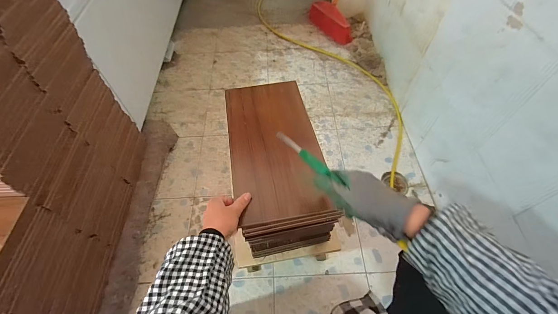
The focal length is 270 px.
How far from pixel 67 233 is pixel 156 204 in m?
0.45

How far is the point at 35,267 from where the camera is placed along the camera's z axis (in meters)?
0.55

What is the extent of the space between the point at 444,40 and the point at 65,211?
4.130ft

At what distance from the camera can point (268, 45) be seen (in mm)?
1706

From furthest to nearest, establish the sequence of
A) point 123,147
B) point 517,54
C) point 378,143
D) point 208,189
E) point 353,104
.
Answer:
point 353,104
point 378,143
point 208,189
point 123,147
point 517,54

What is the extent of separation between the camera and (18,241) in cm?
51.6

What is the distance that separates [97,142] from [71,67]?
19.9 centimetres

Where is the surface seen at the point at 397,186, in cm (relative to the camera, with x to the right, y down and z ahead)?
(49.2, 12.3, 112.6)

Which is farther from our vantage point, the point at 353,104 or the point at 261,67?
the point at 261,67

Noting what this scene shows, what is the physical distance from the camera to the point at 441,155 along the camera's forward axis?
1.02 meters

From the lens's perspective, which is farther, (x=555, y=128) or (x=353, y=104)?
(x=353, y=104)

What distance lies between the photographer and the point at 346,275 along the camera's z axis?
91.1cm

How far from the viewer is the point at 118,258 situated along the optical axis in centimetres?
83.3

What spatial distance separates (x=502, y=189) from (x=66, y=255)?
3.669 ft

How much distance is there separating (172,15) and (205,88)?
44.3 cm

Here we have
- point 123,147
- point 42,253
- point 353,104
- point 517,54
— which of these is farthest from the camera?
point 353,104

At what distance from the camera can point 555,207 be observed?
1.939 feet

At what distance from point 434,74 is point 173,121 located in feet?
3.83

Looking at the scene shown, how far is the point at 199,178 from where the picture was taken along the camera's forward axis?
1.15 metres

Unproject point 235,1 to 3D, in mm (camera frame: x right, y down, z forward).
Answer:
(-326, -1169, 2052)

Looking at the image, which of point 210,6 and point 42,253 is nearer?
point 42,253

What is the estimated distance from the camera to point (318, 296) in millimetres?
875

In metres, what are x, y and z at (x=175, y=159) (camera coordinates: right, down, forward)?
(-0.459, 0.011, 1.203)
